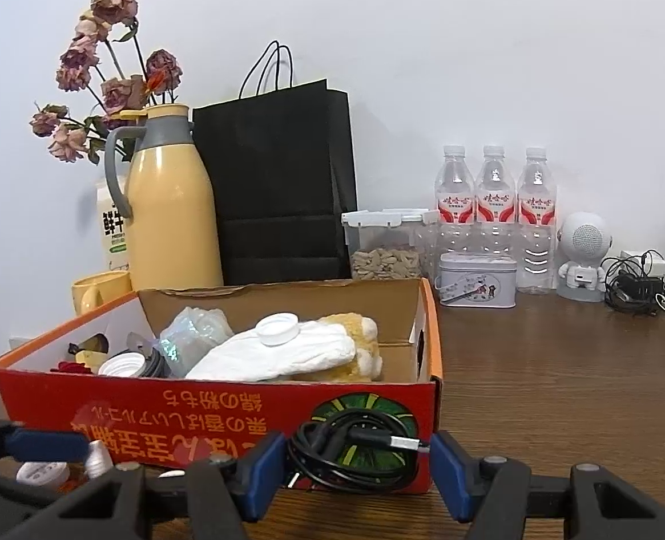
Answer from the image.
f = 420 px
Looking at the surface at (x=68, y=273) and the surface at (x=359, y=199), the one further back is the surface at (x=68, y=273).
Looking at the surface at (x=574, y=235) and the surface at (x=476, y=396), the one further back is the surface at (x=574, y=235).
Looking at the surface at (x=8, y=331) and the surface at (x=260, y=68), the one further back is the surface at (x=8, y=331).
